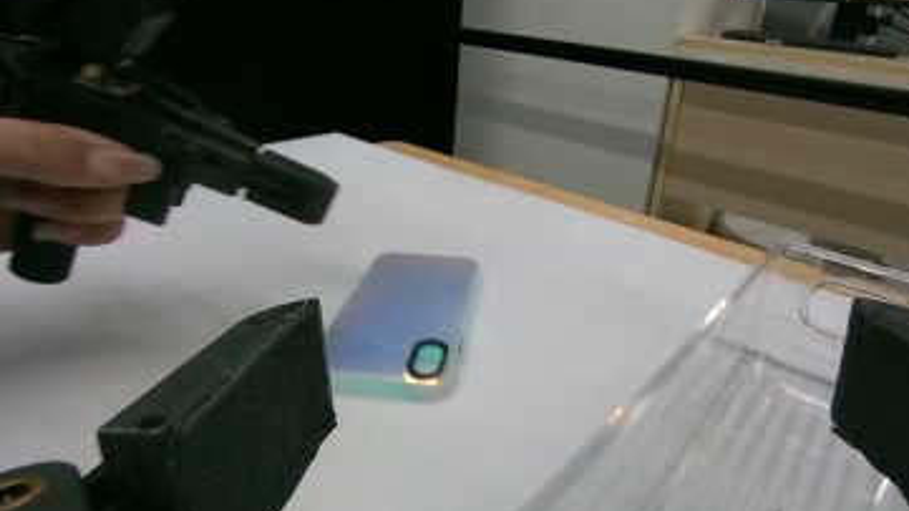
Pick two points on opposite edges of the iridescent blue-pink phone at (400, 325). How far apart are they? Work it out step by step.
Physical size: about 7.7 cm
Endpoints: (334, 319), (467, 332)
Size in pixels = sqrt((467 - 334)^2 + (332 - 319)^2) = 134 px
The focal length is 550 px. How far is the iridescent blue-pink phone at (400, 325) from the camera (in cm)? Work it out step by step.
Distance from the camera = focal length * physical size / size in pixels = 550 * 7.7 / 134 = 31.6 cm
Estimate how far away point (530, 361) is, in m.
0.30
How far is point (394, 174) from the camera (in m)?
0.58
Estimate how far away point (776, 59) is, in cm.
129.7
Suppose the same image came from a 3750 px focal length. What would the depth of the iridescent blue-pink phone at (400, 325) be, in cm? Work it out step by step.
Distance from the camera = focal length * physical size / size in pixels = 3750 * 7.7 / 134 = 215.5 cm
